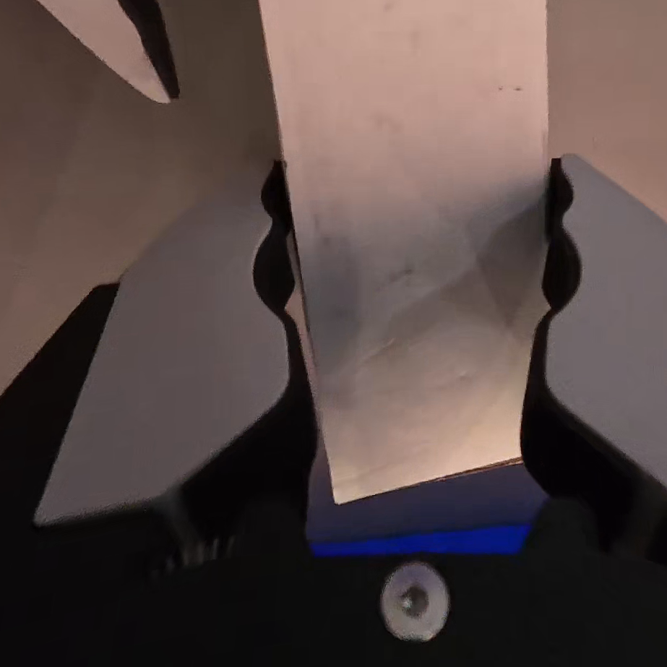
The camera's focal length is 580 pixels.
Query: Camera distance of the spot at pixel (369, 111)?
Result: 9.9 centimeters
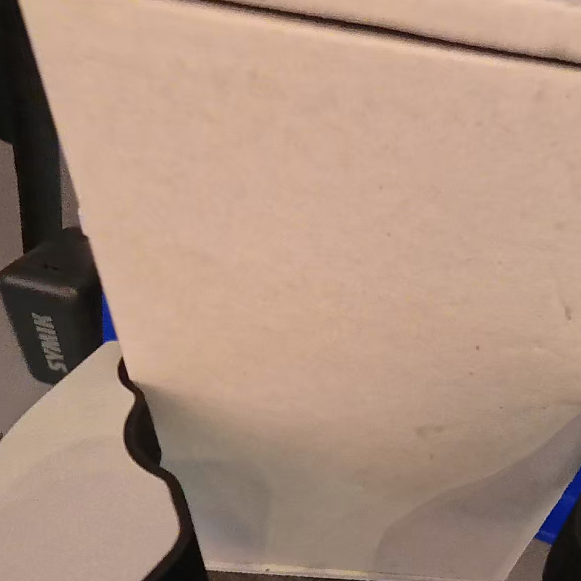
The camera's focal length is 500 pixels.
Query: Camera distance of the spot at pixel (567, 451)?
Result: 10.1 centimeters
